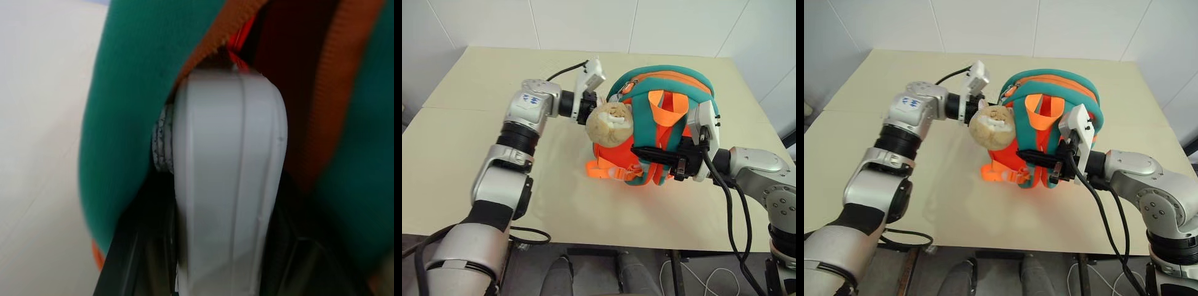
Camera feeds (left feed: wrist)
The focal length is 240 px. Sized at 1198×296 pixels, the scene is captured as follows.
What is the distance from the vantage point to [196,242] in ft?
0.214

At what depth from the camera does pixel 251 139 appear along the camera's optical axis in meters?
0.057

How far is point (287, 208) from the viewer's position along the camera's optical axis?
0.198ft

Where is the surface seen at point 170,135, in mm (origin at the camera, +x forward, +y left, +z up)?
(65, 7, 4)

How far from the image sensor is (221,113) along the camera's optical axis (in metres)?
0.057

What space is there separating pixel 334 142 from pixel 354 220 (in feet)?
0.069

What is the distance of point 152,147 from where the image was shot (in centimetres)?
6.6

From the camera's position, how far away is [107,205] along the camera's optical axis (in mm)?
63

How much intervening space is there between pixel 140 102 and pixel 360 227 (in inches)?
2.50

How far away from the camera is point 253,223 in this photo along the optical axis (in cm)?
6.2

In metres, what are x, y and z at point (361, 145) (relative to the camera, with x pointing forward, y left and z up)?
(0.062, -0.043, 0.001)

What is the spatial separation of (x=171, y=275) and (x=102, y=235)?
0.022 m

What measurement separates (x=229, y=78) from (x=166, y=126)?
2.0 cm

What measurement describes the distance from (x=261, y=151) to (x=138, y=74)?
34 millimetres

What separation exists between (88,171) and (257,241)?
4.8 centimetres

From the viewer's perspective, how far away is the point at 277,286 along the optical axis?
0.208ft

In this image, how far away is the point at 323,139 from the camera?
0.226 feet

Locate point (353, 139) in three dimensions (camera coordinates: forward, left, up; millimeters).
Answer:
(64, -41, 2)
